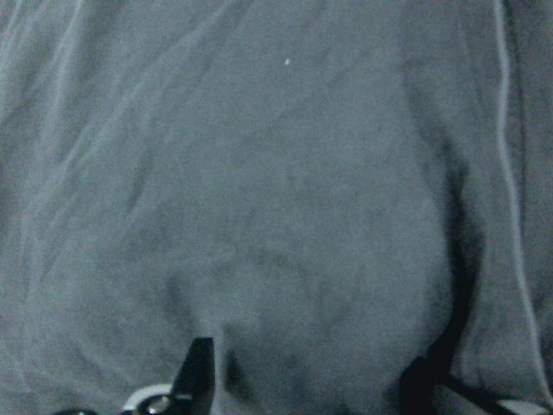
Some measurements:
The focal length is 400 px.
Please tell me whether the surface at (34, 355) or the surface at (351, 29) is farther from the camera.
Answer: surface at (34, 355)
Does the camera see the surface at (530, 176) from a shorter distance than the surface at (225, 174)?
Answer: Yep
How far does the surface at (266, 188) lie from the point of view of this shot, in millimeters?
Answer: 167
How far away from the viewer does the surface at (432, 212) sit, in millimeters?
Answer: 142
Give me the range from the camera to the surface at (358, 390). [millimeters]
Answer: 141
Any idea how far the surface at (530, 176) is from the surface at (351, 29), in millimeters?
Answer: 83
